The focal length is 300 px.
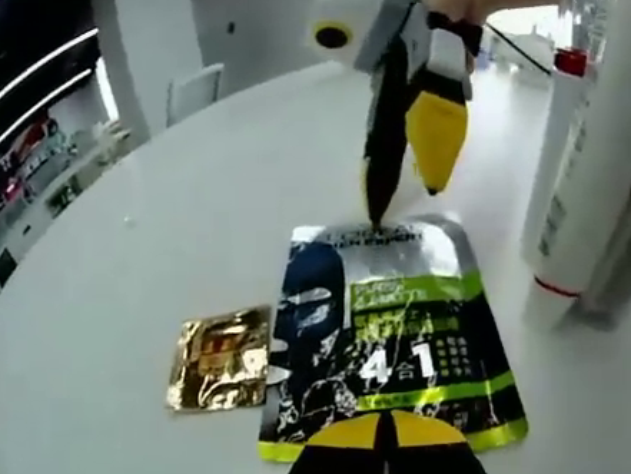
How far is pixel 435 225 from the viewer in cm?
20.1

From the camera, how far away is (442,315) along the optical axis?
14.2 cm

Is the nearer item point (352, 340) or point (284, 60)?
point (352, 340)

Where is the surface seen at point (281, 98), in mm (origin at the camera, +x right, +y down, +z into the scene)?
(-97, -342, 693)

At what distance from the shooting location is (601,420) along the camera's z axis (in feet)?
0.23

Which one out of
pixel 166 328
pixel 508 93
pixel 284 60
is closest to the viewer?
pixel 166 328

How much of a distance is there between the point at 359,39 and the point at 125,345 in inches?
10.92

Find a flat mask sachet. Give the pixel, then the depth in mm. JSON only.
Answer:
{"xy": [382, 327], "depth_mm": 147}

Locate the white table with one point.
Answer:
(105, 420)

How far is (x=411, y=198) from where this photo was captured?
23.3 cm

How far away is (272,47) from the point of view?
2409 millimetres

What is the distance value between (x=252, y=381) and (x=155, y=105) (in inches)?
104.41

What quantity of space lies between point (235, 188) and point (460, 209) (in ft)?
0.75

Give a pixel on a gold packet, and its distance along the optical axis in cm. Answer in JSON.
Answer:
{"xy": [222, 358], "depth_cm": 15.8}

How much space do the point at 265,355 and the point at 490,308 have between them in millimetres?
124

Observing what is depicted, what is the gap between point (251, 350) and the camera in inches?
6.21

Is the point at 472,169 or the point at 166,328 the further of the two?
the point at 472,169

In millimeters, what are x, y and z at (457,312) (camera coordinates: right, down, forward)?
(73, 38, 141)

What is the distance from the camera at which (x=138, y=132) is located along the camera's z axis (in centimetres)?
218.9

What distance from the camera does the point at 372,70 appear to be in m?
0.22
